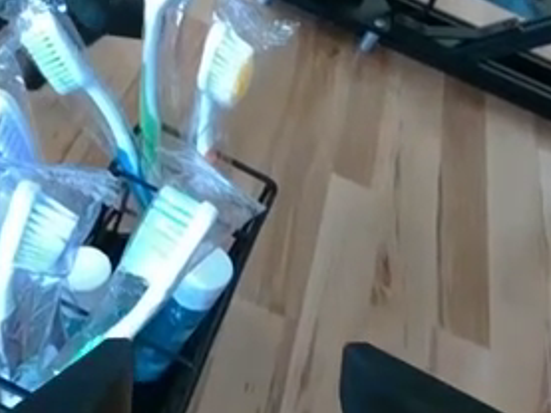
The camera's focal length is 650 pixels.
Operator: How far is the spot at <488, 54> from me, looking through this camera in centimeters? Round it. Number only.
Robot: 66
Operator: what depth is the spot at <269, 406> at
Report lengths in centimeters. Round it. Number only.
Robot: 35
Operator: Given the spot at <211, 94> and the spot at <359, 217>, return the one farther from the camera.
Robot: spot at <359, 217>
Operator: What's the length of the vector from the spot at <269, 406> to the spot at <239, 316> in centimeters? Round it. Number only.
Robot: 6
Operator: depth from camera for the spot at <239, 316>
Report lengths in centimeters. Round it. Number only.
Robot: 38
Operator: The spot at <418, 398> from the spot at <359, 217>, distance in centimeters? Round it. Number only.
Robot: 40
